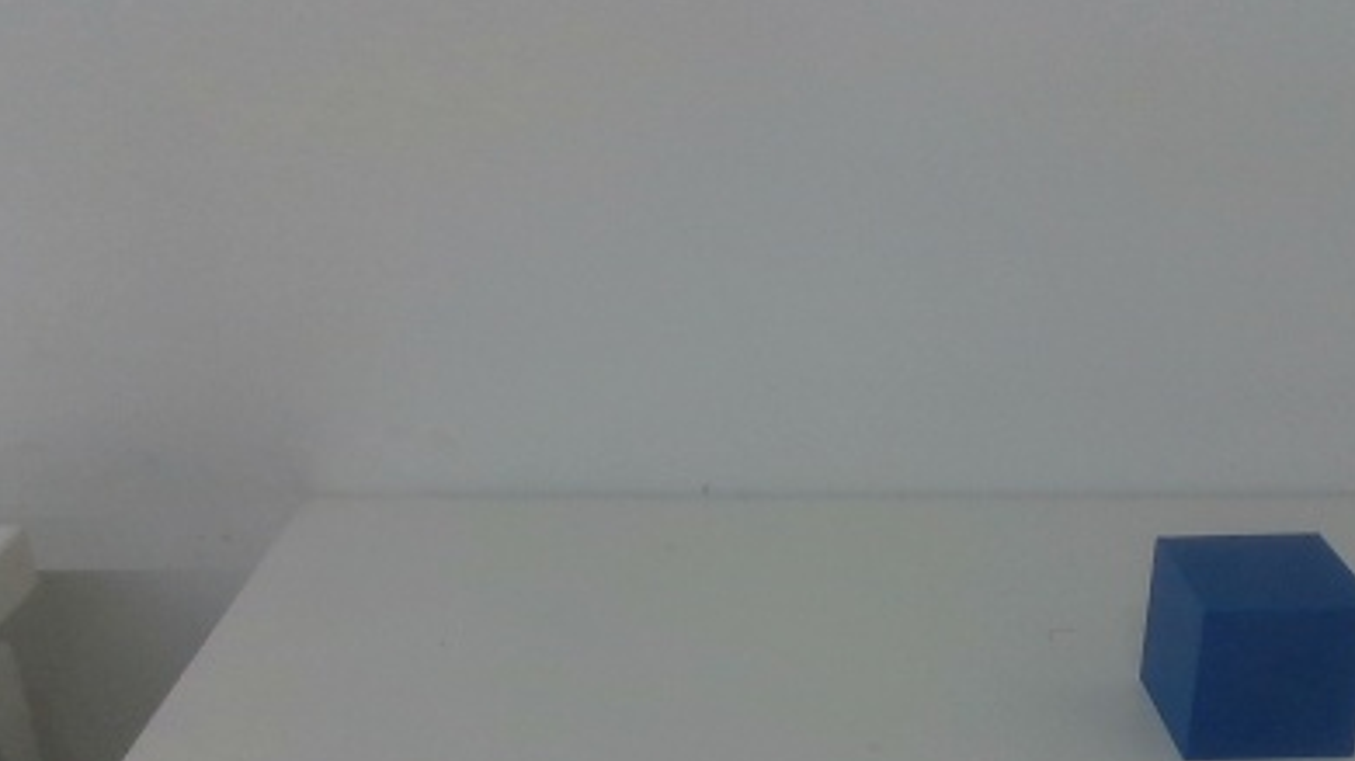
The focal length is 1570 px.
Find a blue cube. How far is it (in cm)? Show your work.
Pixel: (1262, 627)
Endpoints: (1256, 538), (1262, 757)
Apparent size = √((1262 - 1256)² + (757 - 538)²) = 219 px
True size ≈ 6.6 cm
Distance from the camera = focal length × true size / apparent size = 1570 × 6.6 / 219 = 47.3 cm
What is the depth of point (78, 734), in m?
0.72
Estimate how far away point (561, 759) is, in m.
0.47
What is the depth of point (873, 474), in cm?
64.6
